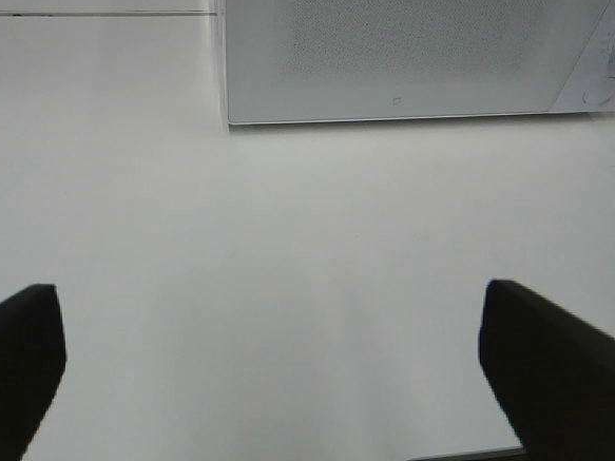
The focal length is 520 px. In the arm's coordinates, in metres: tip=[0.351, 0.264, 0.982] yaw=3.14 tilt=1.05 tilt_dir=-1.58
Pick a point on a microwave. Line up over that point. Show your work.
Microwave: at (414, 39)
Where the gripper would land: below the picture
Offset right in the picture ~ 0.132 m
Offset up in the picture ~ 0.352 m
Picture right, in the arm's axes = (cos(yaw), sin(yaw)) = (cos(3.14), sin(3.14)) = (-1.000, 0.002)
Picture up, in the arm's axes = (-sin(yaw), cos(yaw)) = (-0.002, -1.000)
Move = offset right * picture right + offset up * picture up = 0.132 * (-1.000, 0.002) + 0.352 * (-0.002, -1.000) = (-0.133, -0.352) m
Goal = tip + move = (0.351, 0.264) + (-0.133, -0.352) = (0.218, -0.088) m
Distance to move = sqrt((-0.133)**2 + (-0.352)**2) = 0.376 m
Lined up before moving (within 0.02 m)? 0.376 >= 0.02, so no
